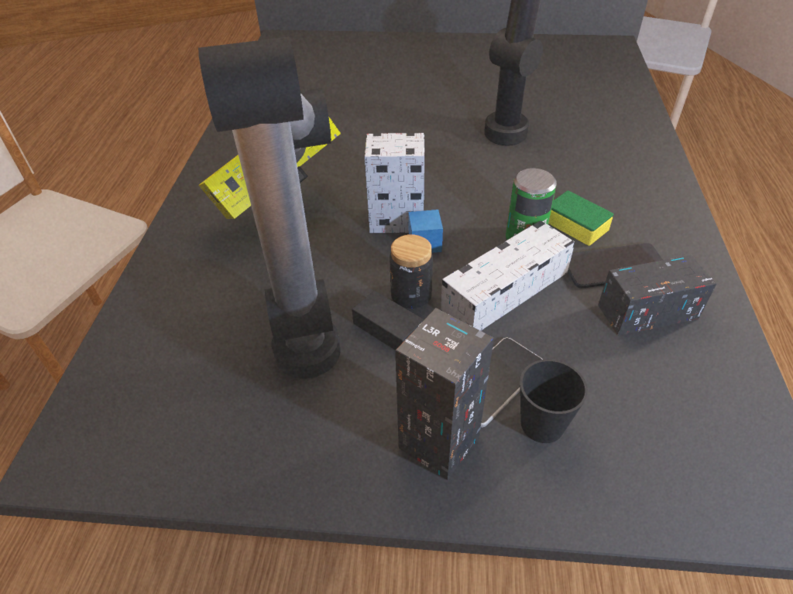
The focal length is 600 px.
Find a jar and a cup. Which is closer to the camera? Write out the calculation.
Jar: at (411, 271), depth: about 85.4 cm
Cup: at (550, 394), depth: about 76.9 cm
Compare the depths: 76.9 < 85.4
Closer: cup
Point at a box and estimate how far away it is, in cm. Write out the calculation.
Location: (655, 294)
Edges: (650, 262), (663, 325)
Apparent size = sqrt((663 - 650)^2 + (325 - 262)^2) = 64 px
Real size: about 9.4 cm
Depth = focal length * real size / apparent size = 600 * 9.4 / 64 = 88.1 cm
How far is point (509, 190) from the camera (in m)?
1.12
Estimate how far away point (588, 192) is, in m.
1.11
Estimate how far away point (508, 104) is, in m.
1.18
